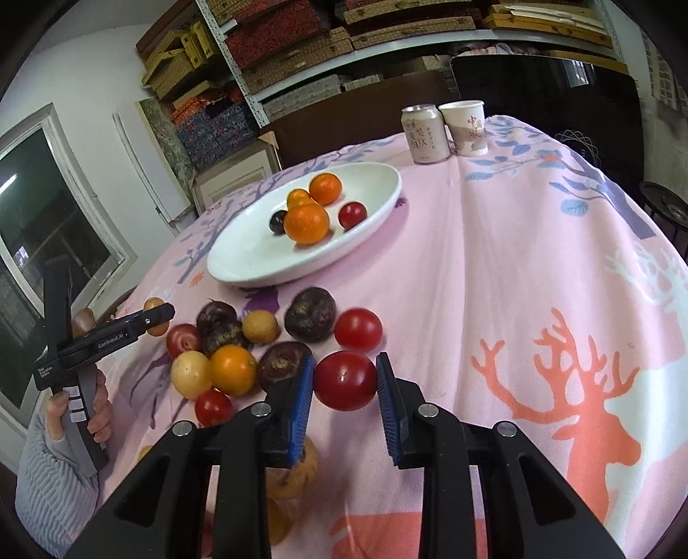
* **depth reading for pixel [259, 196]:** 536 millimeters
* **which nearer pixel [560, 323] or pixel [437, 185]:** pixel [560, 323]
* **farther from camera (pixel [351, 500] vs pixel [491, 366]):** pixel [491, 366]
* **pixel [370, 470] depth value:** 113 millimeters
* **depth reading for pixel [440, 339]:** 153 millimeters
